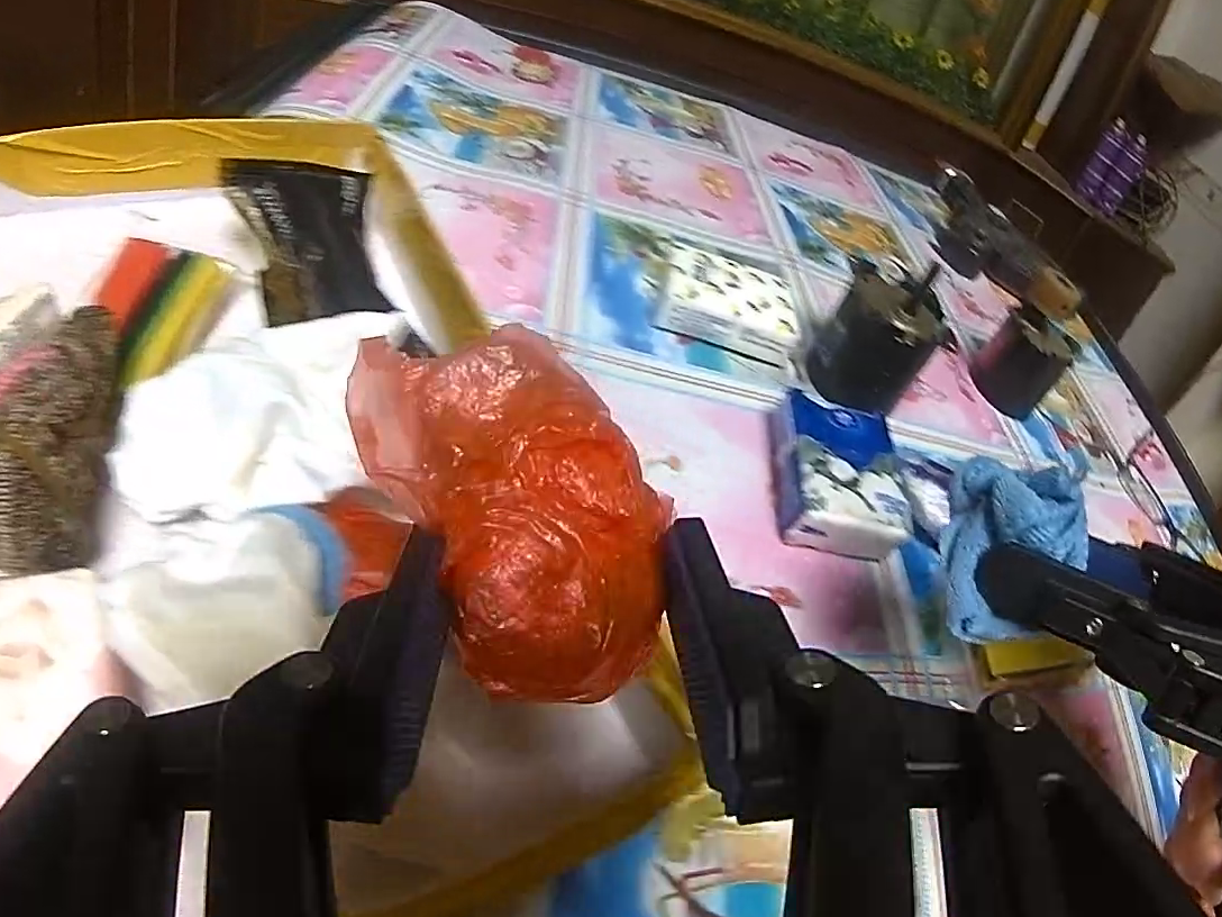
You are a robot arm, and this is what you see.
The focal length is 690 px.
closer one? the black packet near (306, 246) / the crumpled red plastic bag near (536, 510)
The crumpled red plastic bag.
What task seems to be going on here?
A gripper seems to be moving a crumpled red plastic bag into or out of a container of mixed items.
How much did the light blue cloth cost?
Can't tell from the photo
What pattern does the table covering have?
Colourful printed picture squares, many pink or blue
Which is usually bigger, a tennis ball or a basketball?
A basketball
